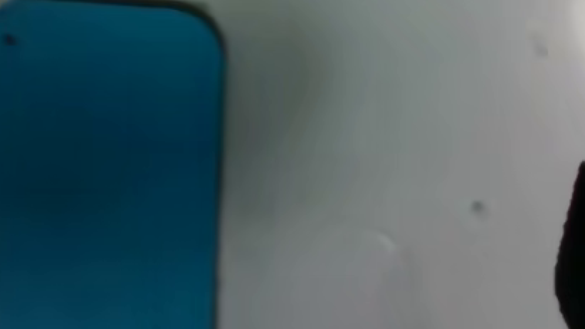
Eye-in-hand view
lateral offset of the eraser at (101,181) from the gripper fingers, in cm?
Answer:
left 2.2
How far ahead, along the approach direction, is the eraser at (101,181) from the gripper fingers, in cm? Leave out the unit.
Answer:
6.2
